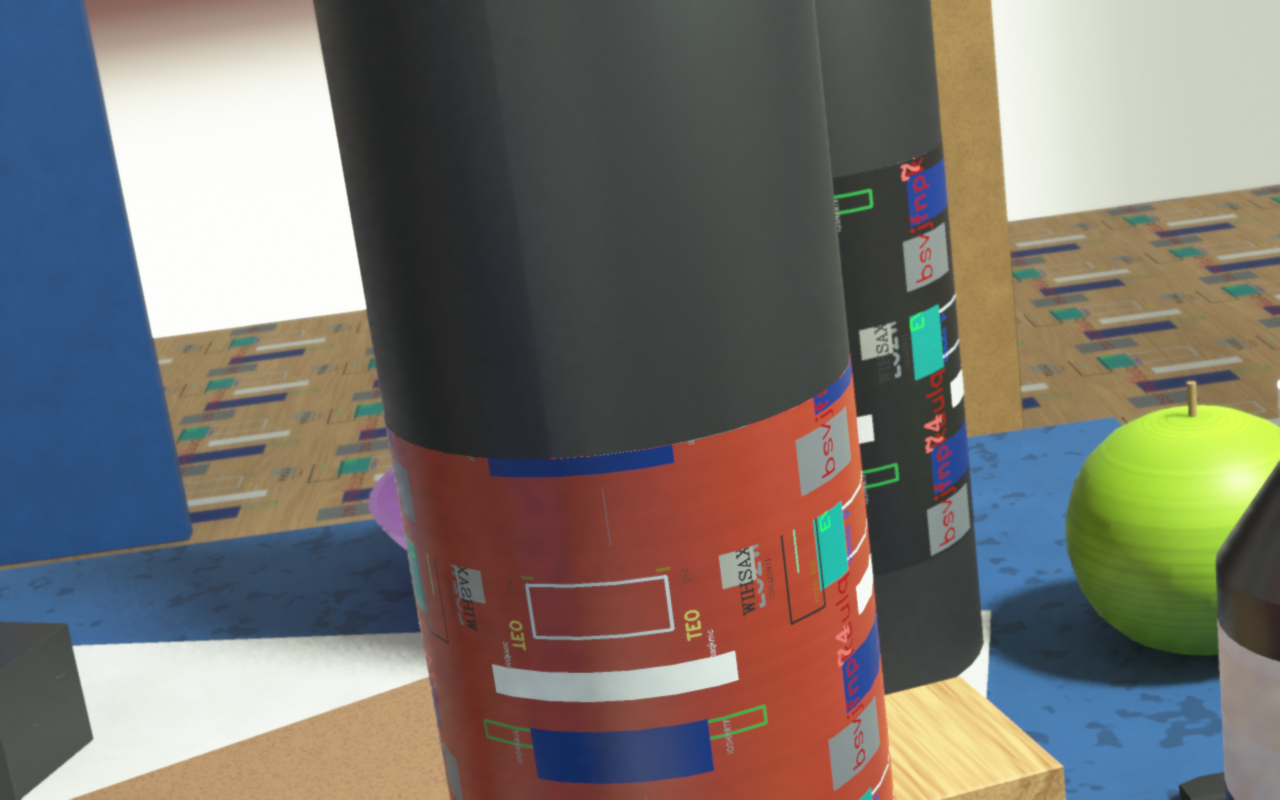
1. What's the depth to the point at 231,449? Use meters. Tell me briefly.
The depth is 4.04 metres.
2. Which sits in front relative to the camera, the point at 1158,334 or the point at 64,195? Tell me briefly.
The point at 64,195 is nearer.
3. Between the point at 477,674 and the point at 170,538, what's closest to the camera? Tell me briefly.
Looks like the point at 477,674.
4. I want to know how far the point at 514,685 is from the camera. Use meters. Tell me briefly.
The point at 514,685 sits about 0.36 metres away.
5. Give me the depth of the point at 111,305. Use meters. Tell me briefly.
Estimated at 3.41 metres.
